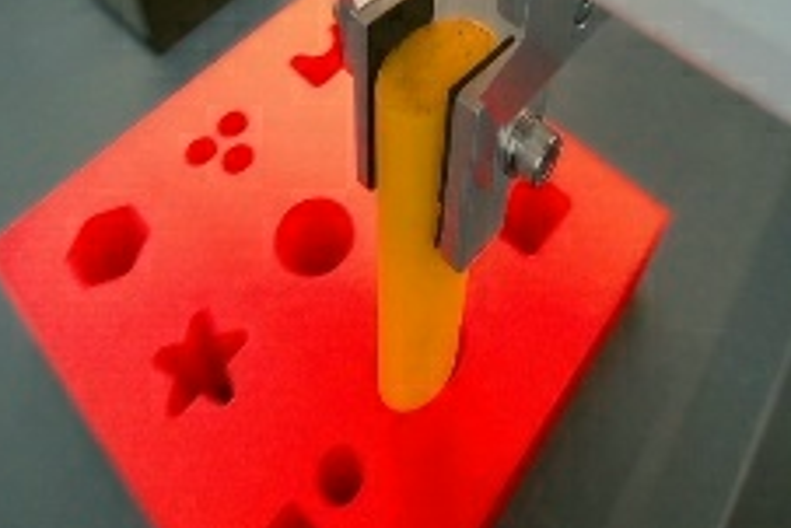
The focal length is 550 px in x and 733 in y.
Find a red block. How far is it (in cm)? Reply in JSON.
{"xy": [201, 288], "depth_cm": 24.2}
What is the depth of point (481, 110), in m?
0.107
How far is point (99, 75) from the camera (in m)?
0.385
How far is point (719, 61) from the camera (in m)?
0.063
